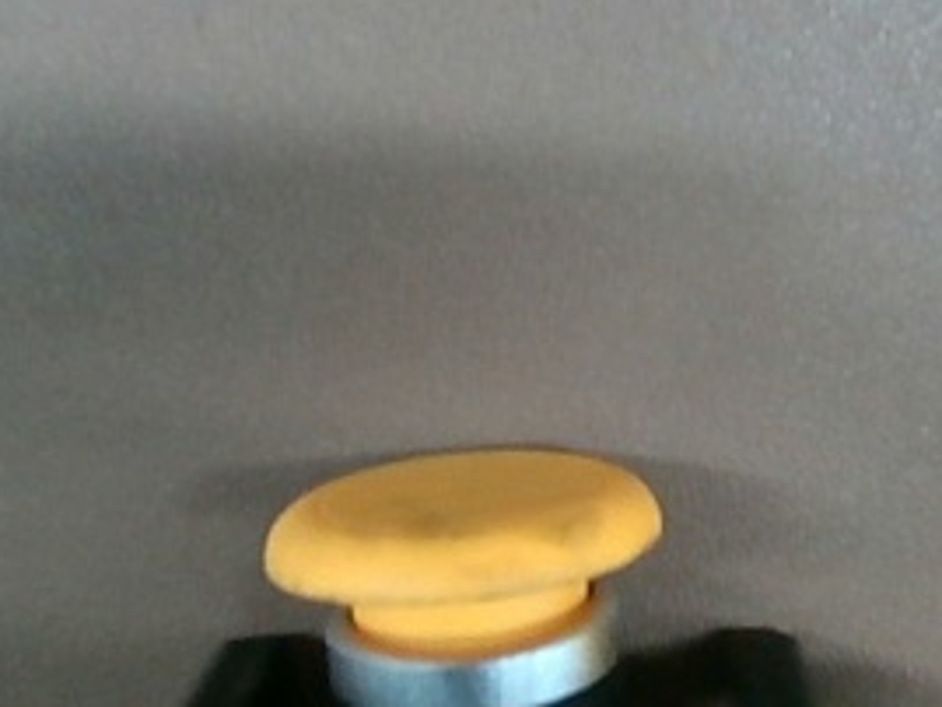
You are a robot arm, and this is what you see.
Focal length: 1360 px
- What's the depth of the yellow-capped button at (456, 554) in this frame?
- 0.120 metres.
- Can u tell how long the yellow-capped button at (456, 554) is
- 0.036 metres.
